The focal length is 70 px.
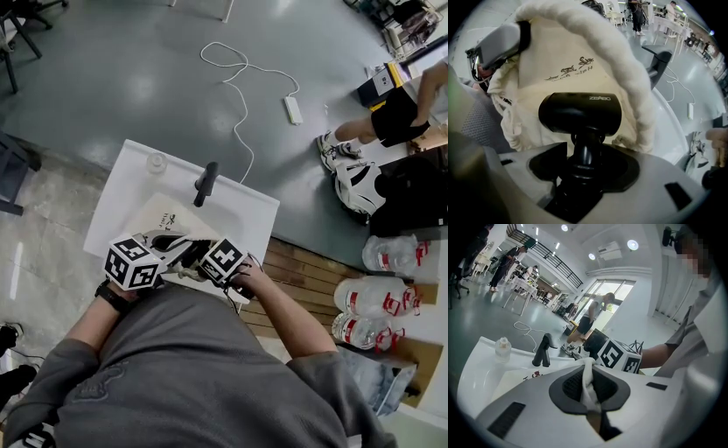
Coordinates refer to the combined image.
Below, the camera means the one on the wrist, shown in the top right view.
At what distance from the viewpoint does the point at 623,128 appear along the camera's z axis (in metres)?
0.293

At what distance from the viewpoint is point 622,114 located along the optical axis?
302mm
